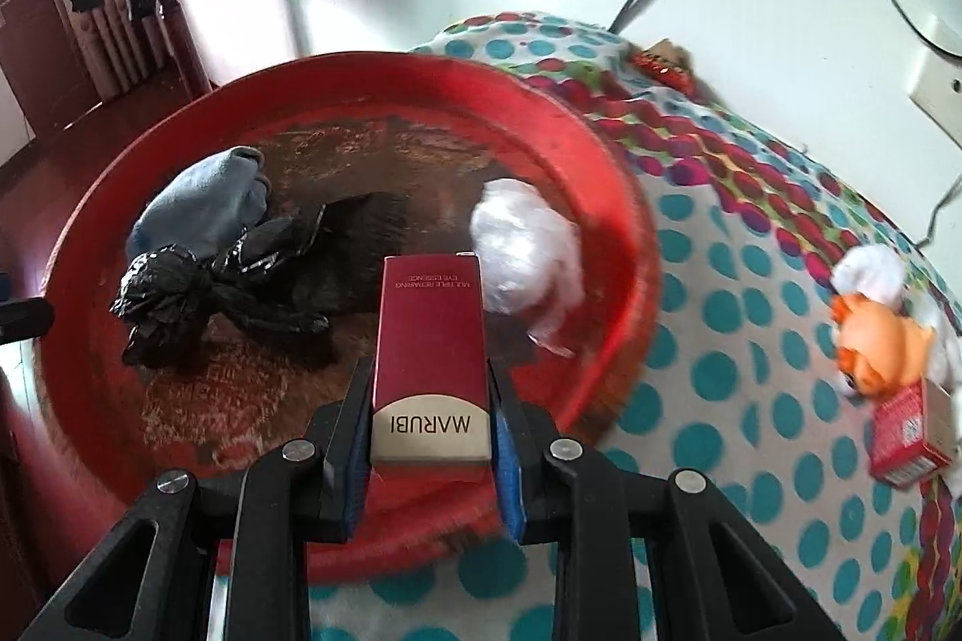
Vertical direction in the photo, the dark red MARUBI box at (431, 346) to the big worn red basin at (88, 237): up.
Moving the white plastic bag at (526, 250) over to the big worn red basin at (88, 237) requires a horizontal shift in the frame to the left.
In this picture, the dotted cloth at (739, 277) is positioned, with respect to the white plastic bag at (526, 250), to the right.
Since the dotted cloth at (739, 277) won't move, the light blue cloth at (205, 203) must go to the right in the image to meet it.
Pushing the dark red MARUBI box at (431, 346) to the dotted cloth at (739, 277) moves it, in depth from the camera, farther
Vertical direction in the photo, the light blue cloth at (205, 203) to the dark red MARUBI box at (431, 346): down.
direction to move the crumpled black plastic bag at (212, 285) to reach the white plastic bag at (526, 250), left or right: right
